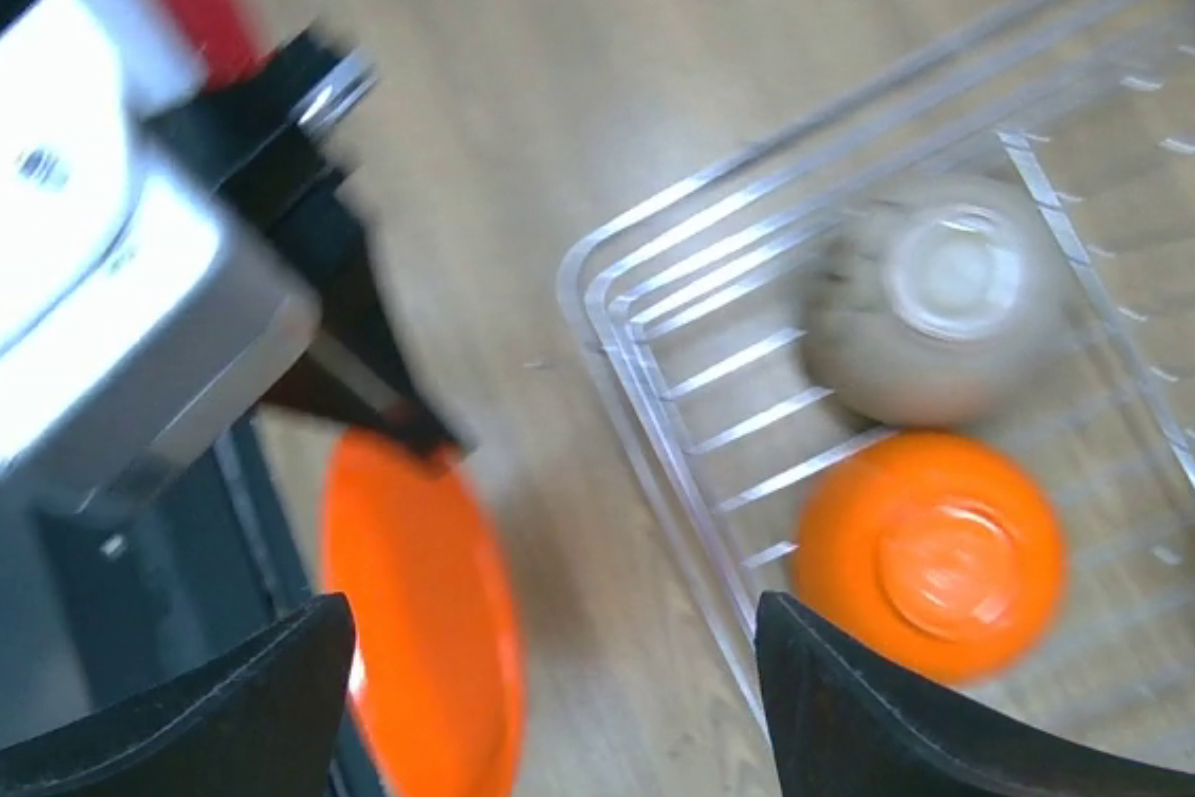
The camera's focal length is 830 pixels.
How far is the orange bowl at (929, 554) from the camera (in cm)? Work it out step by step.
Actual size ≈ 10.9 cm
Edges: (823, 476), (1048, 626)
Apparent size = √((1048 - 823)² + (626 - 476)²) = 270 px
Distance from the camera = focal length × actual size / apparent size = 830 × 10.9 / 270 = 33.5 cm
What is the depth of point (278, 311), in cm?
10.3
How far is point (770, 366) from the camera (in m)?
0.42
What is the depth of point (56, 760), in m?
0.08
